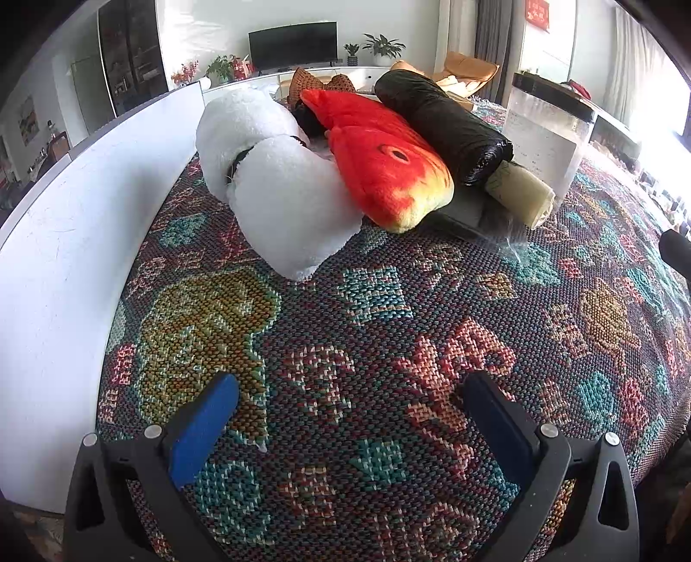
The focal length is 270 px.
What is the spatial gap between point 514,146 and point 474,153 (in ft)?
0.311

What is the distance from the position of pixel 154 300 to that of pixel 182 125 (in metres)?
0.246

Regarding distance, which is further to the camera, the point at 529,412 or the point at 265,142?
the point at 265,142

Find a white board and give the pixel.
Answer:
[56, 268]

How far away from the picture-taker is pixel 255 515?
0.246ft

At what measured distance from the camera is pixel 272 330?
0.414ft

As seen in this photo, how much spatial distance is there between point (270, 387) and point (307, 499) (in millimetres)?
51

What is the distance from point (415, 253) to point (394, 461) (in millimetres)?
114

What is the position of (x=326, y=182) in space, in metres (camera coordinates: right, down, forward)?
(-0.010, -0.048, 0.105)

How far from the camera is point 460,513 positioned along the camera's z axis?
7.4cm

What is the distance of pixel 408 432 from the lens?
96 millimetres

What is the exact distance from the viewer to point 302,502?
0.080m

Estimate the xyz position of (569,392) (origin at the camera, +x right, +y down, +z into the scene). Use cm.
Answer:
(11.7, 5.1, 9.9)

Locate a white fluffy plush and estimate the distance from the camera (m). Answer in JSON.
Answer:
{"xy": [277, 182], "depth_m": 0.109}

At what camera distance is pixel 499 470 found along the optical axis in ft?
0.270

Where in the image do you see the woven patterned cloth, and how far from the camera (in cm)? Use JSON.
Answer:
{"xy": [367, 329], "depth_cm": 12.5}

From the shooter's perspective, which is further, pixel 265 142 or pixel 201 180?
pixel 201 180

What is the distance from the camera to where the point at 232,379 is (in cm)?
10.2

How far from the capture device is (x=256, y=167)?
0.114 meters

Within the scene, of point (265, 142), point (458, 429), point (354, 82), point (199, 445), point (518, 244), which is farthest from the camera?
point (354, 82)
